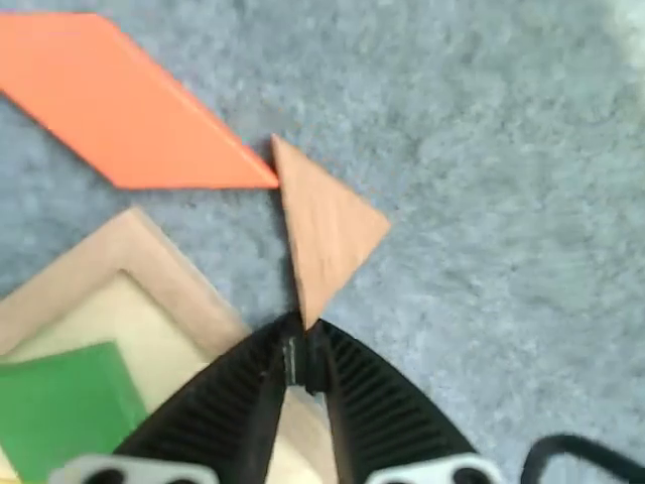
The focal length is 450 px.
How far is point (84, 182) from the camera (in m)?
0.107
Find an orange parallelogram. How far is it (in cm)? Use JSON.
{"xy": [73, 70], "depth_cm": 9.3}
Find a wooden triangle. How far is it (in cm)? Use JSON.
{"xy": [335, 229], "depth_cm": 10.9}
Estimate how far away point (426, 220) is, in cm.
11.7
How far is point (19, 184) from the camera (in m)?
0.106
